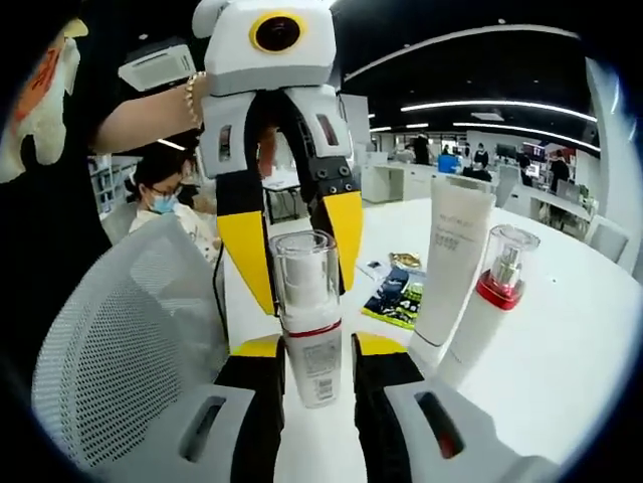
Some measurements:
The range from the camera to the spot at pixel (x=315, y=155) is 4.1 in.
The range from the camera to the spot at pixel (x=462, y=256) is 5.6 in.
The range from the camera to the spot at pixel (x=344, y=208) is 4.0 in.
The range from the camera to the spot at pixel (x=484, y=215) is 4.8 in.
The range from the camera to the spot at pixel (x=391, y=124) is 180.8 in.
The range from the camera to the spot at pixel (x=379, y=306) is 11.5 in.
